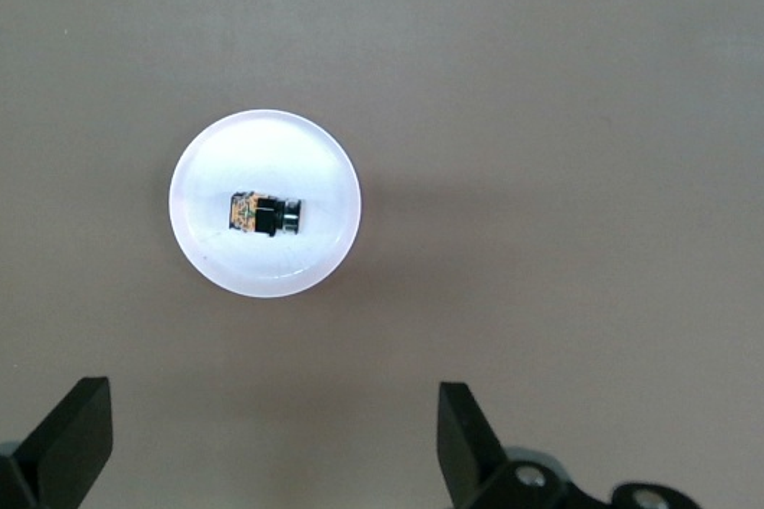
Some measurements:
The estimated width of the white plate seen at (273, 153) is 185 mm.
